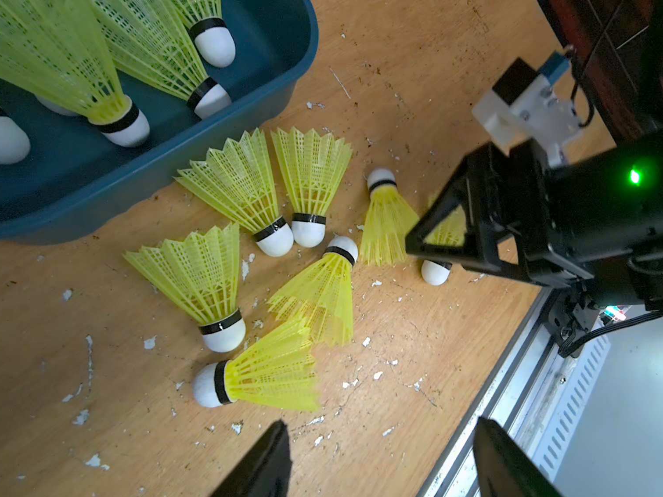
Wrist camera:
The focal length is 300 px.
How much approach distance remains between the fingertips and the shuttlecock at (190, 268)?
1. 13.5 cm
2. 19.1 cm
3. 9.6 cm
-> 3
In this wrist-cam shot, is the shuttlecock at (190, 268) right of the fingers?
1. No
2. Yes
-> 1
